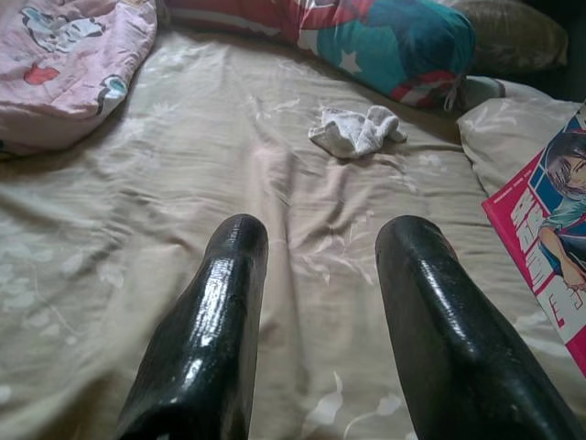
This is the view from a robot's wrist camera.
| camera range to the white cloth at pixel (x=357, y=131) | 683 mm |
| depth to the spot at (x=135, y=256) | 423 mm |
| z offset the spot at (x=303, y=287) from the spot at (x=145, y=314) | 62 mm |
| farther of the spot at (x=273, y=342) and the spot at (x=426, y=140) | The spot at (x=426, y=140) |
